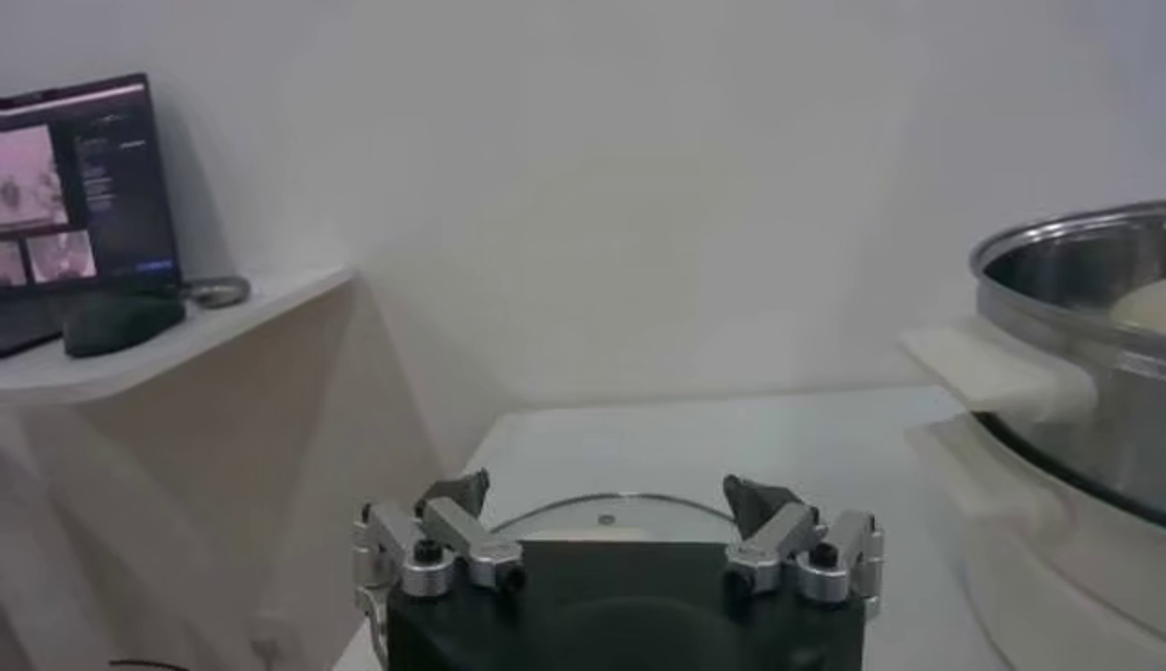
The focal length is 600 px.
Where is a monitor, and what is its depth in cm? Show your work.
Position in the image: (86, 228)
Edges: (76, 86), (90, 288)
Span in pixels = √((90 − 76)² + (288 − 86)²) = 202 px
Physical span ≈ 24.0 cm
Distance = focal length × physical span ÷ span in pixels = 600 × 24.0 ÷ 202 = 71.3 cm
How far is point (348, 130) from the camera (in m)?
0.691
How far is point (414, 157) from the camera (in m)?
0.687
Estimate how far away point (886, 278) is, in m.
0.635
